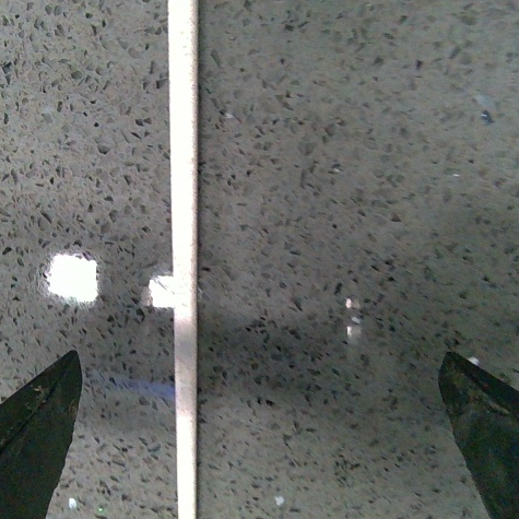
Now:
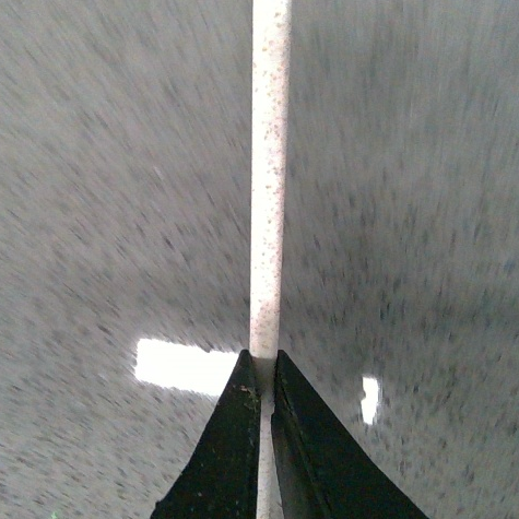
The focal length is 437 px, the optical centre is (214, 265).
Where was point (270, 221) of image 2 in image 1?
moved
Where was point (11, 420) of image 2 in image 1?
out of view
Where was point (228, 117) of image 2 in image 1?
out of view
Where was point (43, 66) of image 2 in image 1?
out of view
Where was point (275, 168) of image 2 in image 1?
moved
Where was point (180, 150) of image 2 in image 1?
out of view
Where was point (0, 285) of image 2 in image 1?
out of view
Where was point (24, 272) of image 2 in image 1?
out of view
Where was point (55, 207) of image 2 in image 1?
out of view
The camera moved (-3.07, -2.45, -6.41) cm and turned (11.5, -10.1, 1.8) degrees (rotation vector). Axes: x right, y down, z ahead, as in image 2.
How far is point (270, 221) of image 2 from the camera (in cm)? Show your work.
Same point in image 1: it moved, so can't triangulate
Depth ~ 8.4 cm
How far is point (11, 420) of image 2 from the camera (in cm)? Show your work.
Same point in image 1: out of view, so can't triangulate
Depth ~ 21.3 cm
